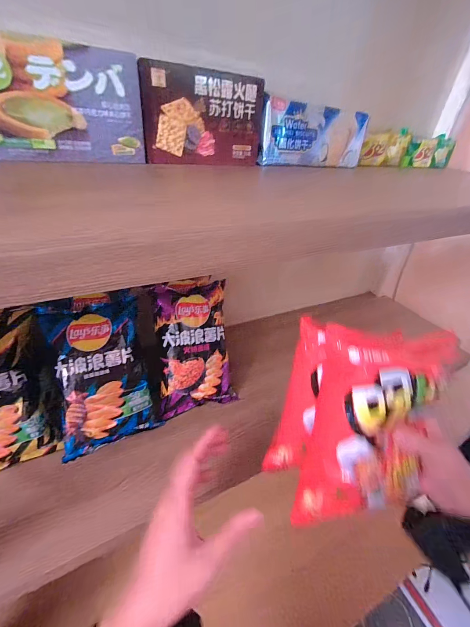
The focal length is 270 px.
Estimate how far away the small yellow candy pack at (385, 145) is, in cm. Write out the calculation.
Edges: (361, 147), (408, 147)
Physical span ≈ 8.3 cm
Apparent span = 408 − 361 = 47 px
Distance from the camera = focal length × physical span ÷ apparent span = 270 × 8.3 ÷ 47 = 47.7 cm
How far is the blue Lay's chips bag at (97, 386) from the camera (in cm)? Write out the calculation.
Edges: (80, 297), (108, 444)
Physical span ≈ 21.1 cm
Apparent span = √((108 − 80)² + (444 − 297)²) = 150 px
Distance from the camera = focal length × physical span ÷ apparent span = 270 × 21.1 ÷ 150 = 38.0 cm
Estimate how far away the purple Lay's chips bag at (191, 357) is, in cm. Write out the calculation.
Edges: (184, 280), (197, 406)
Physical span ≈ 20.7 cm
Apparent span = √((197 − 184)² + (406 − 280)²) = 127 px
Distance from the camera = focal length × physical span ÷ apparent span = 270 × 20.7 ÷ 127 = 44.0 cm
